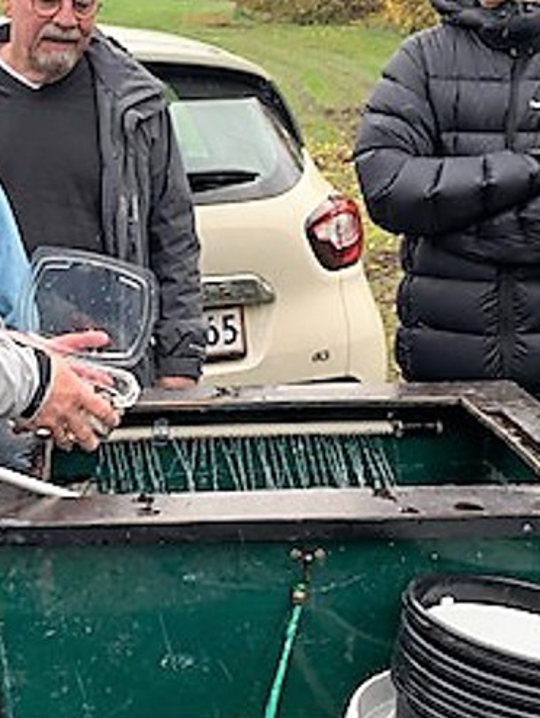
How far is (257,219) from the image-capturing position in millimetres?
4474

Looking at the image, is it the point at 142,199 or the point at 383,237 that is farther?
the point at 383,237

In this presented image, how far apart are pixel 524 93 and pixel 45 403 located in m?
1.77

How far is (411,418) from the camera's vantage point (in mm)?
2809

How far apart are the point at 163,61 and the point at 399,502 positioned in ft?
9.39

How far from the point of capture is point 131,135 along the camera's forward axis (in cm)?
351

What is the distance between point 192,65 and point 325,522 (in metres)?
2.95

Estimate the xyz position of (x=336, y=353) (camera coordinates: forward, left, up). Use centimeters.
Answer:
(455, -21, 2)

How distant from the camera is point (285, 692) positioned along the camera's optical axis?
2.06 metres

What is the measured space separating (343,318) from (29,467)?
226cm

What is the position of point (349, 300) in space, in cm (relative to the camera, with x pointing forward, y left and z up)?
(464, -25, 19)

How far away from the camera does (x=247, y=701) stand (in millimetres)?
2054

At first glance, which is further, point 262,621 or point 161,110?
point 161,110

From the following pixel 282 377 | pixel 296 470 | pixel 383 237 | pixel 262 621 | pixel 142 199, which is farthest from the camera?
pixel 383 237

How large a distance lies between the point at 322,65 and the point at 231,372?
74.1ft

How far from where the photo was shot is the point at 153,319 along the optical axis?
10.9 feet

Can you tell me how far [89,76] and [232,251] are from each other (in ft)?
3.25

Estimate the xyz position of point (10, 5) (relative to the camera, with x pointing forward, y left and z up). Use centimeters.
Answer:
(348, 64, 88)

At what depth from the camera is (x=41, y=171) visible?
3.50 m

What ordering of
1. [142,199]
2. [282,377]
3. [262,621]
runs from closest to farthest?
[262,621], [142,199], [282,377]

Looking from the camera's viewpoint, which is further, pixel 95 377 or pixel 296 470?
pixel 296 470

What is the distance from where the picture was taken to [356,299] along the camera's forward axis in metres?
4.66

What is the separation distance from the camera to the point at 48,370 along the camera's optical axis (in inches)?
81.8
